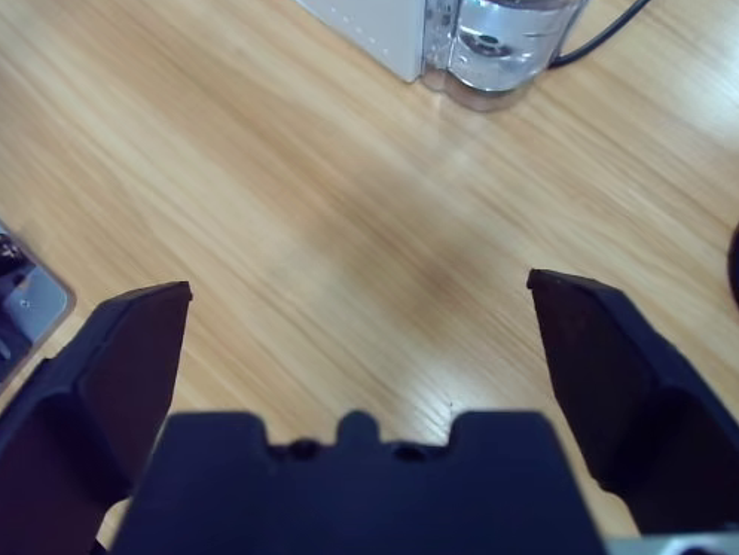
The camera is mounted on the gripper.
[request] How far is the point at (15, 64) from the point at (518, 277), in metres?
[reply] 0.416 m
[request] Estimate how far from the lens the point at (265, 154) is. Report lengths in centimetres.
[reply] 32.0 cm
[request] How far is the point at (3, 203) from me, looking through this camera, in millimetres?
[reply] 327 mm
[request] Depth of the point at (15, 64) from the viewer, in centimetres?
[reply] 34.6 cm
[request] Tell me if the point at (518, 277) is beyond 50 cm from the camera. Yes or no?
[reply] no
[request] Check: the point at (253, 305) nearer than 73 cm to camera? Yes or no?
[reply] yes
